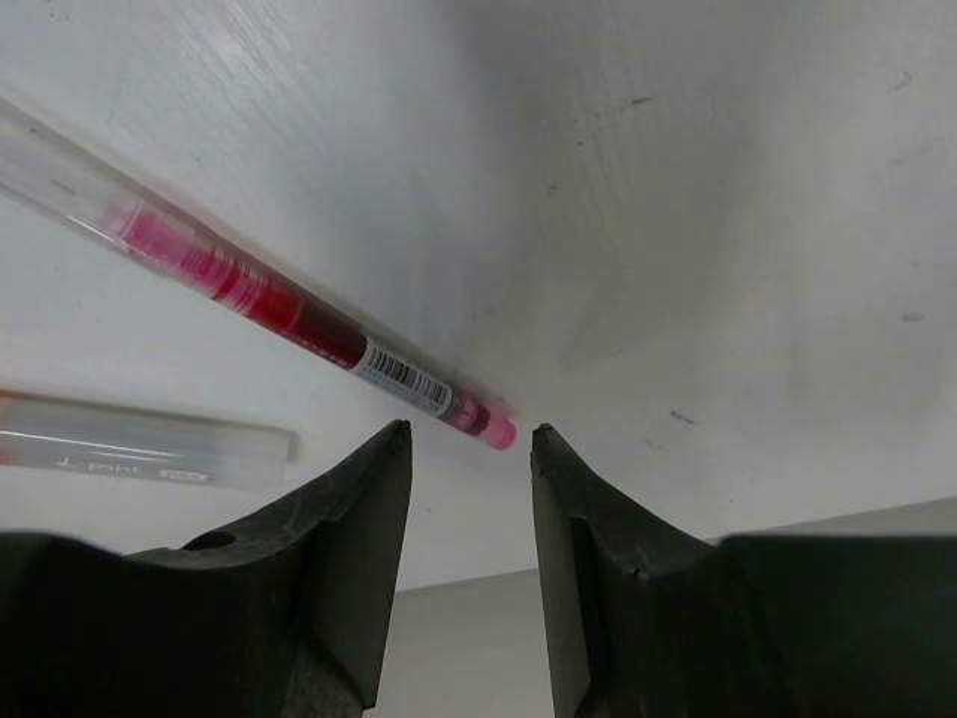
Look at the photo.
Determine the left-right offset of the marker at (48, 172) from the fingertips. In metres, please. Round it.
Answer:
Left 0.07 metres.
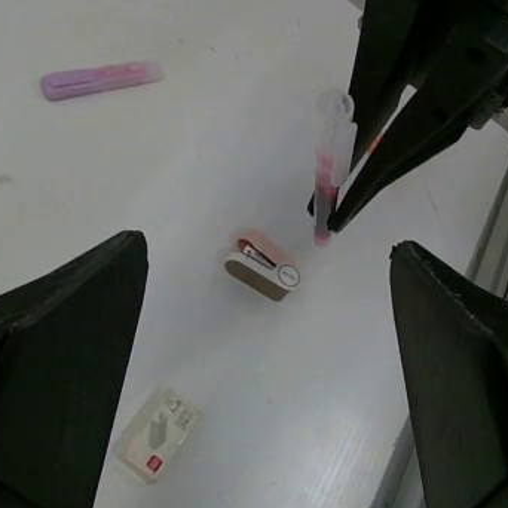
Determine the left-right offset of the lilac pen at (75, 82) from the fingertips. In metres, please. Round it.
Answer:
Left 0.19 metres.
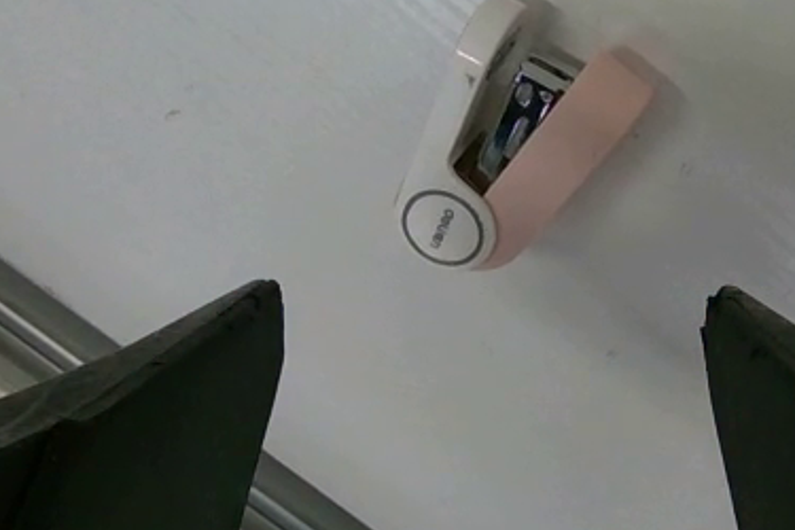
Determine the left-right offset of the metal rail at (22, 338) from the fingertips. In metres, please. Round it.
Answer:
Left 0.20 metres.
